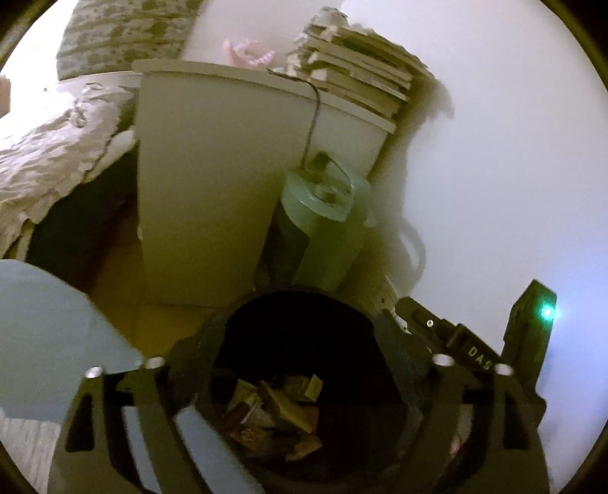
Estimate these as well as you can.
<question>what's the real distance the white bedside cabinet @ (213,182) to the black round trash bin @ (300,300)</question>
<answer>31.2 centimetres</answer>
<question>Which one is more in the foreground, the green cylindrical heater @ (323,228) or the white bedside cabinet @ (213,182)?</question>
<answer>The green cylindrical heater</answer>
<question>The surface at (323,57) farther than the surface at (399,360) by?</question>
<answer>26.1 centimetres</answer>
